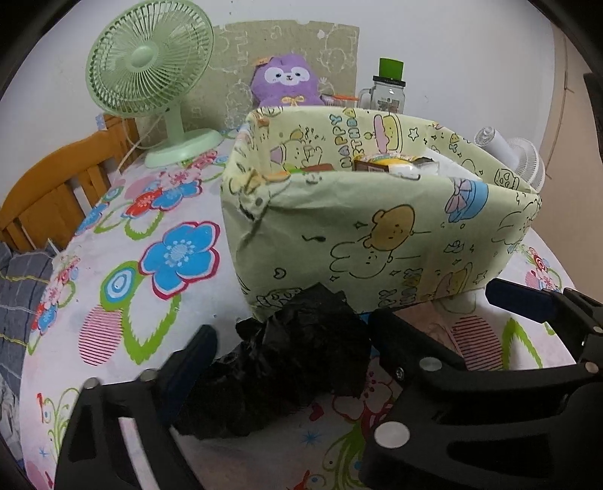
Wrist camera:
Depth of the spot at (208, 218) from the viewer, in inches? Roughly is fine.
9
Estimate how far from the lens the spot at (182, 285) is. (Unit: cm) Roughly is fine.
16
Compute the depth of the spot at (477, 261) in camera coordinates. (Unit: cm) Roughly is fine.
12
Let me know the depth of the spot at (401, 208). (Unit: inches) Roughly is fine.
3
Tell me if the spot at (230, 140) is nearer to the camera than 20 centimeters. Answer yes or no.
no
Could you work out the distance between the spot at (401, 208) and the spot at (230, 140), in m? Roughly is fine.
0.44
